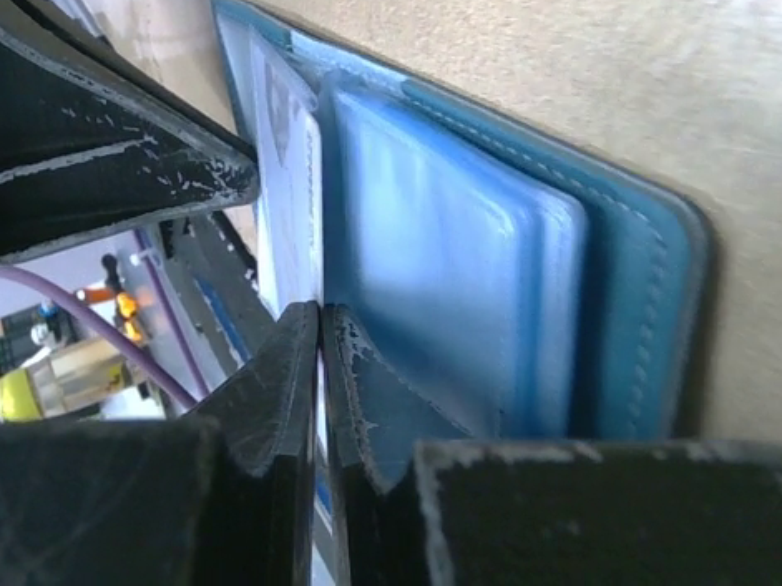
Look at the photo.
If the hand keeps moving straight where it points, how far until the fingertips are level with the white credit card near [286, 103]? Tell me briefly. The white credit card near [286, 103] is 3.9 centimetres ahead.
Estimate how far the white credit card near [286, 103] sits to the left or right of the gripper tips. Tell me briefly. Roughly 0.8 centimetres to the left for the white credit card near [286, 103].
